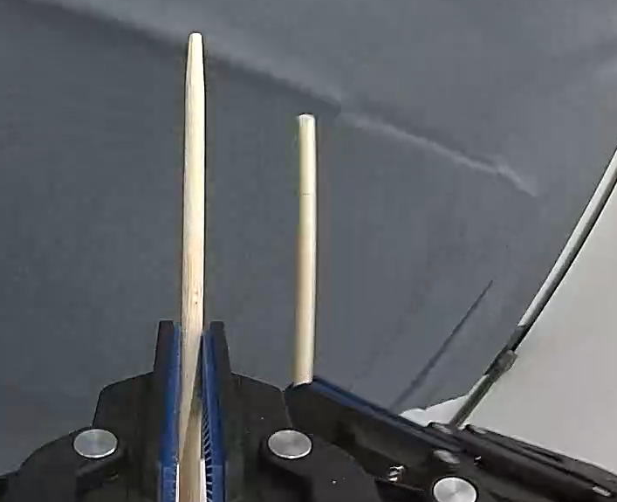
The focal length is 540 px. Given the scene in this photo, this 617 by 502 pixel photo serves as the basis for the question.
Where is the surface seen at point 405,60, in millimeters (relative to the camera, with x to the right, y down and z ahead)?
(60, -108, 296)

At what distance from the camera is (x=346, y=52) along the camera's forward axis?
10.38 inches

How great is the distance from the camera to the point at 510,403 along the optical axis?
0.84 metres

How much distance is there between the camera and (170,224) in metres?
0.26

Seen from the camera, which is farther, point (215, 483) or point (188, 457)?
point (188, 457)

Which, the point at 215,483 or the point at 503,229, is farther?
the point at 503,229

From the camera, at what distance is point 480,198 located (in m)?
0.45

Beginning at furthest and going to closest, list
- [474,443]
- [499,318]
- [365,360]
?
1. [499,318]
2. [365,360]
3. [474,443]

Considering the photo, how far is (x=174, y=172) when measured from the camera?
9.39 inches

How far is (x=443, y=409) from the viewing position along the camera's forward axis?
0.79 meters

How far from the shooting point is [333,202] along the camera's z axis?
1.063 ft

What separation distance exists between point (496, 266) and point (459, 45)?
0.31 meters

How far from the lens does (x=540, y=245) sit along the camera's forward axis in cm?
64.7

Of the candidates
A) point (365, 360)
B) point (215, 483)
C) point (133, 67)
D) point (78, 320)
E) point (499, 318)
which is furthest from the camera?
point (499, 318)

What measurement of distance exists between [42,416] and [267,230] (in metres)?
0.17

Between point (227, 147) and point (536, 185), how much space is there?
0.40m

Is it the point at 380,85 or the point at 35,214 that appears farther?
the point at 380,85

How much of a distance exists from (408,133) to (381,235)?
0.08 m

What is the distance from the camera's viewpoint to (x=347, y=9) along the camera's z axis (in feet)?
0.81

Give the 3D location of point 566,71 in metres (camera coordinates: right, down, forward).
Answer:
(0.253, -0.159, 0.448)

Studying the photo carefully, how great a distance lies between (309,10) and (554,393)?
0.77 metres

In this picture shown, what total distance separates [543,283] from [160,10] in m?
0.72

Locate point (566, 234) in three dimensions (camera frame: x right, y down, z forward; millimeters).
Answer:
(377, -16, 714)
